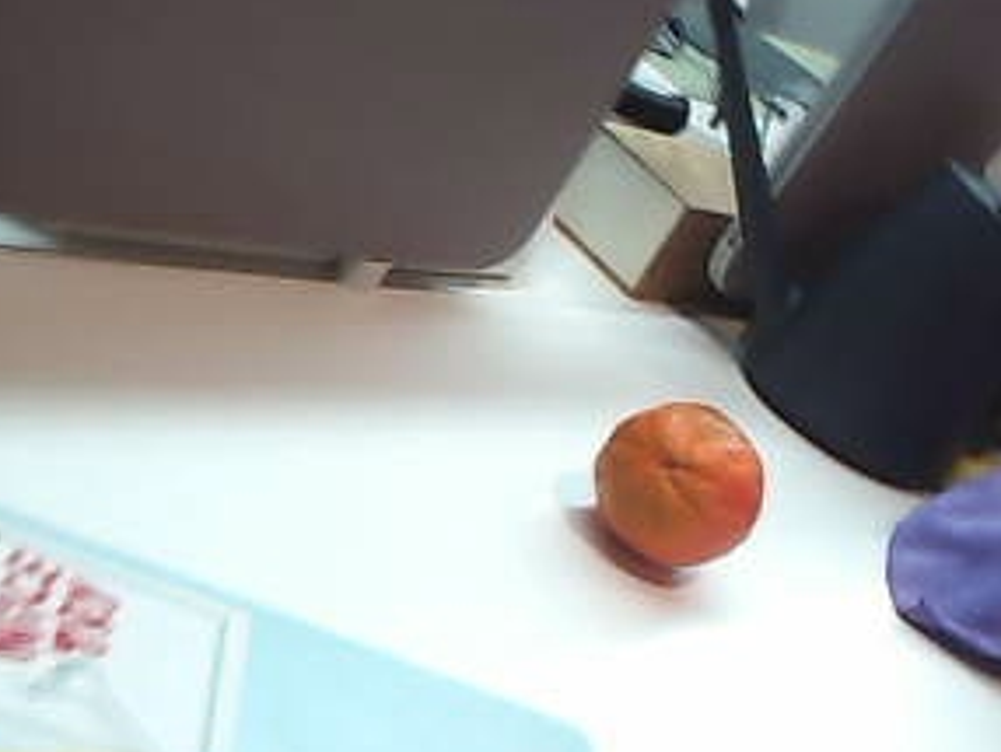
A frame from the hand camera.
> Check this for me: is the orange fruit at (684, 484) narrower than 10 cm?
yes
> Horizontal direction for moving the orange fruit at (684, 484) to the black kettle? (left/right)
right
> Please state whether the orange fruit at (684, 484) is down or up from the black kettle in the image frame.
down
